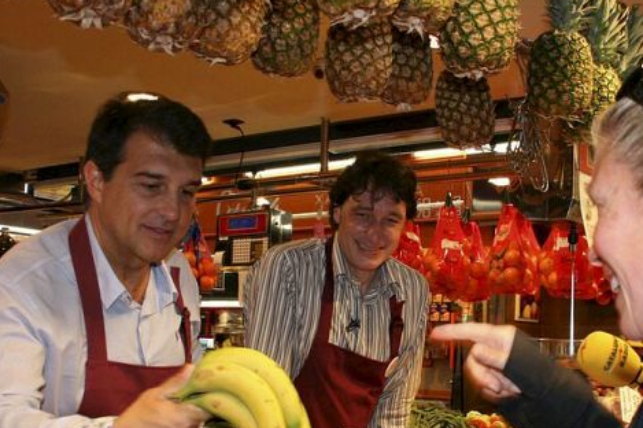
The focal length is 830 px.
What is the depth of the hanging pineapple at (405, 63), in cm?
290.0
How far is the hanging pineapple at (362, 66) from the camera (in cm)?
273.7
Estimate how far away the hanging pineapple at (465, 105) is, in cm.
341.2
